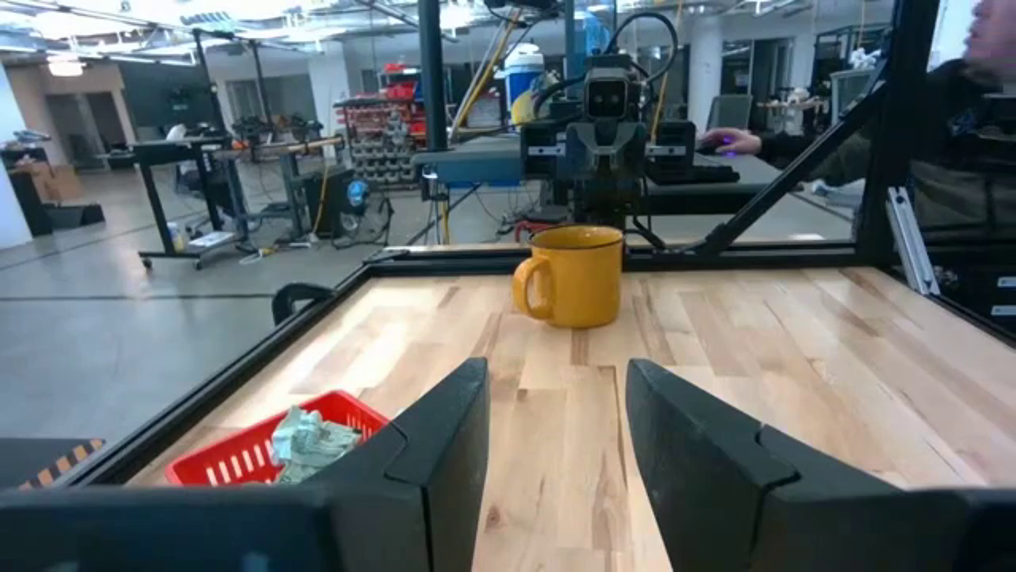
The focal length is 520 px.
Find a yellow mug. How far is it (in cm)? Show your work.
Pixel: (573, 267)
Opposite edges: (515, 273), (620, 278)
Size in the image = √((620 - 515)² + (278 - 273)²) = 105 px
Physical size ≈ 11.7 cm
Depth = focal length × physical size / size in the image = 520 × 11.7 / 105 = 57.9 cm
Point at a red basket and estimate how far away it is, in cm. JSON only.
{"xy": [230, 461], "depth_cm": 33.9}
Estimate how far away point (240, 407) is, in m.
0.481
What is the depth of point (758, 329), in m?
0.552
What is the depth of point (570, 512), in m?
0.336
